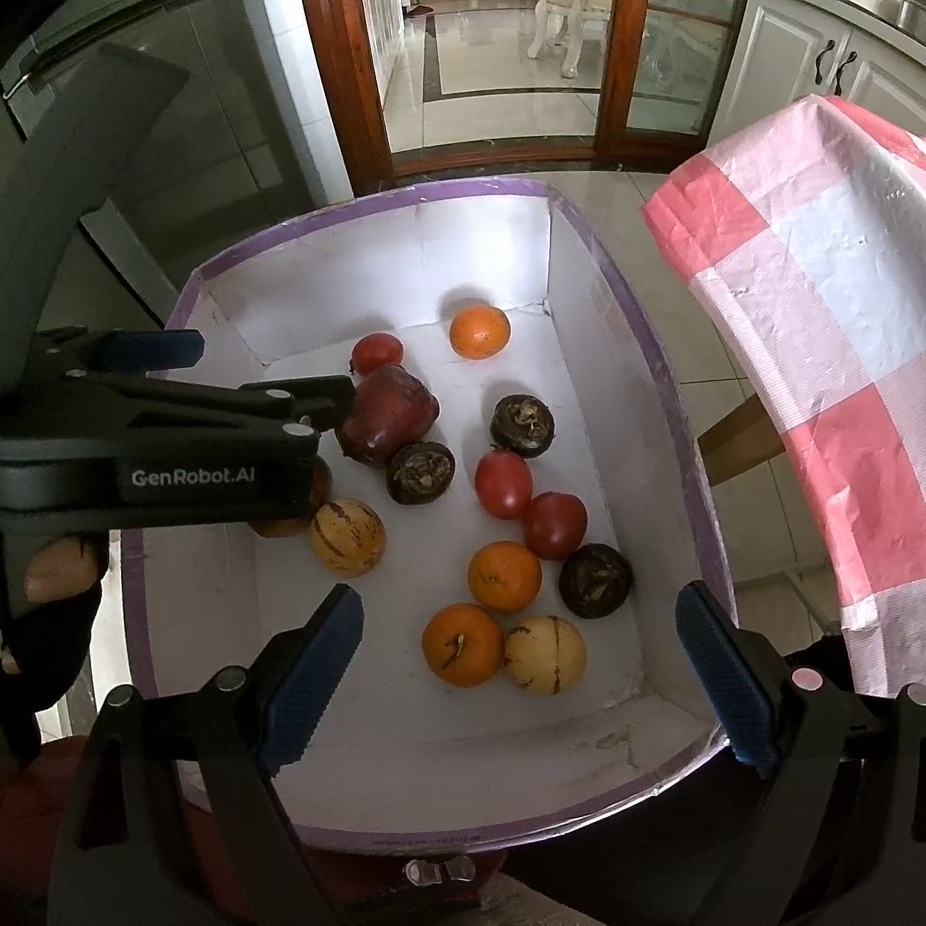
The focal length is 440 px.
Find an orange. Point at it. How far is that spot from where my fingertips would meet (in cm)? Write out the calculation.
Where the fingertips would meet: at (524, 593), depth ~ 12.9 cm
Orange: at (504, 573), depth ~ 23.0 cm
Ahead = object depth - fingertip depth = 23.0 - 12.9 = 10.1 cm
Right of the fingertips ~ -1.0 cm
Down from the fingertips ~ 1.7 cm
Straight-line distance = sqrt(ahead**2 + right**2 + down**2) = sqrt(10.1**2 + (-1.0)**2 + 1.7**2) = 10.3 cm
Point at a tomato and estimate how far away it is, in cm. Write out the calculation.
Location: (504, 486)
Opposite edges: (503, 450), (503, 518)
Size in pixels = 518 - 450 = 68 px
True size ~ 4.0 cm
Distance = focal length * true size / size in pixels = 440 * 4.0 / 68 = 25.9 cm
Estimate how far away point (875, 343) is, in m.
0.090
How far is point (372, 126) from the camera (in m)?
0.913
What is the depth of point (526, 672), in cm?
20.6
